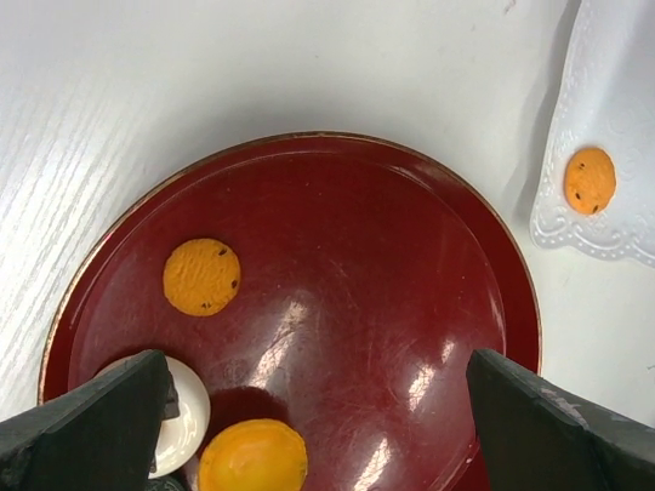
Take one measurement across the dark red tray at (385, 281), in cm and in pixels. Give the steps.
Actual size ~ 29.7 cm
Edge pixels: (45, 357), (539, 357)
Size in pixels = 539 - 45 = 494 px
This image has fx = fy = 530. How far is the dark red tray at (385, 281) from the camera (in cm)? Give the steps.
Depth = focal length * actual size / size in pixels = 530 * 29.7 / 494 = 31.9 cm
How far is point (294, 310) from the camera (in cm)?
31.3
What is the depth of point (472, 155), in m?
0.33
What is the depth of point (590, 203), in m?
0.35
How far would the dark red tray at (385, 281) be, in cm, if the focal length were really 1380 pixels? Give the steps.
Depth = focal length * actual size / size in pixels = 1380 * 29.7 / 494 = 83.0 cm
